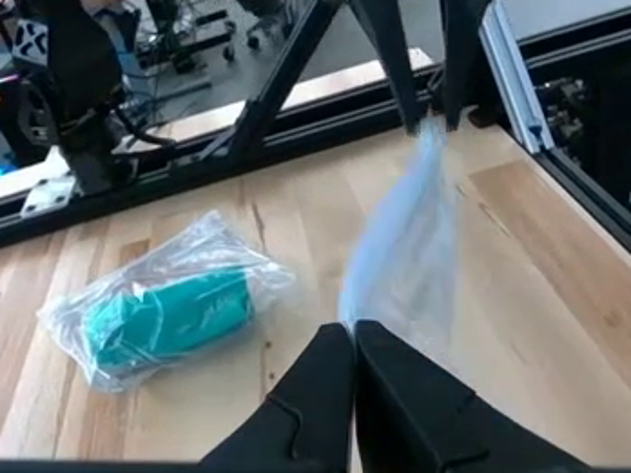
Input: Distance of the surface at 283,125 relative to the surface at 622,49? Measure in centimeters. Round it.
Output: 32 cm.
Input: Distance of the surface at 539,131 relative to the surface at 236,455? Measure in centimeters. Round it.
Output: 47 cm.
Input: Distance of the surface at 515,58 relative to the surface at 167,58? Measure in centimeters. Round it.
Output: 289 cm.
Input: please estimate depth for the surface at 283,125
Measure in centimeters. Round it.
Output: 58 cm.
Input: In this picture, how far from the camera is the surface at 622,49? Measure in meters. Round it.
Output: 0.54 m.
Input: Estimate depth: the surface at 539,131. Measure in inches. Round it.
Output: 19 in.
